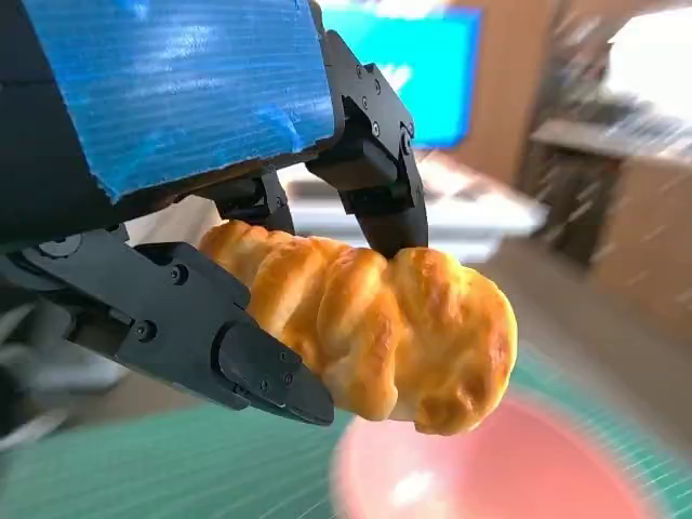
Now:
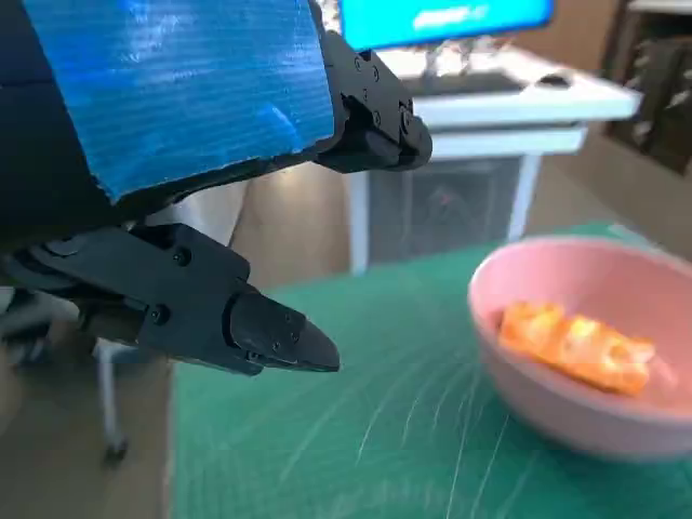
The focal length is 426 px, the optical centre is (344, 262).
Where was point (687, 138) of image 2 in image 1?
[587, 248]
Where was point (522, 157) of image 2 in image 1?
hidden
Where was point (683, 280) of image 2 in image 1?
[566, 431]
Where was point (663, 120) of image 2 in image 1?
[569, 226]
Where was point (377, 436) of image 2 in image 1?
out of view
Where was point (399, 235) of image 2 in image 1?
hidden
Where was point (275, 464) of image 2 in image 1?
out of view
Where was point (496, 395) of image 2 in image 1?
out of view
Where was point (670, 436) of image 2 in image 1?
out of view
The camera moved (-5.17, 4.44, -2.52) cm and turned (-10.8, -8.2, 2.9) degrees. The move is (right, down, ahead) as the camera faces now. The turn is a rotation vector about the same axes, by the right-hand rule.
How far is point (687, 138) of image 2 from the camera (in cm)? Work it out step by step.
Same point in image 1: (587, 248)
Lens distortion: small
With the camera's turn undone = (587, 248) rotated by (10.8, 8.2, -2.9) degrees = (681, 144)
Parallax in x = 681 - 687 = -6 px, too small to triangulate
Depth ≈ 235.6 cm
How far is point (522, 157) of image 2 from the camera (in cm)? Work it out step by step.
Same point in image 1: hidden, so can't triangulate
Depth ≈ 101.1 cm
